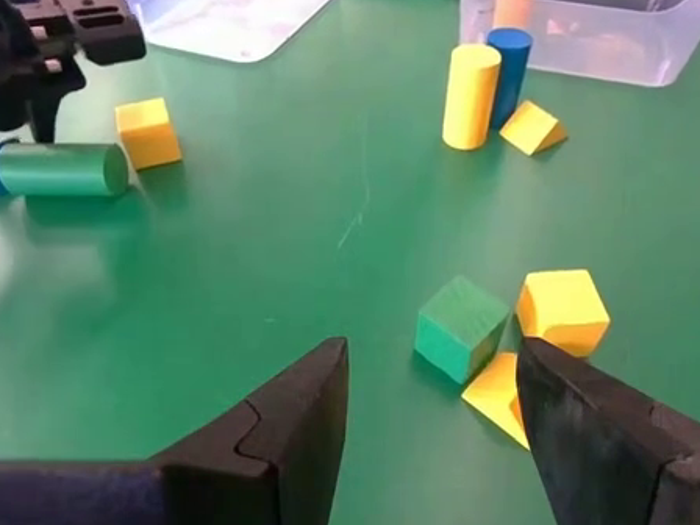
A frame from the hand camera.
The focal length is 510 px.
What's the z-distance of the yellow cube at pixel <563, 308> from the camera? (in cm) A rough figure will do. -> approximately 22 centimeters
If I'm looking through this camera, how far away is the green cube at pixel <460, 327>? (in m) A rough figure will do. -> approximately 0.21 meters
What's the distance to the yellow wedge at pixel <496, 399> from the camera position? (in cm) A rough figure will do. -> approximately 21 centimeters
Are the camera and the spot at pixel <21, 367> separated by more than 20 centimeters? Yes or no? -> yes
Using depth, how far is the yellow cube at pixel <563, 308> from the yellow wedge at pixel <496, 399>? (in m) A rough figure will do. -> approximately 0.05 meters
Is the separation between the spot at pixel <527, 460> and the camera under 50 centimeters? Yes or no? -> yes
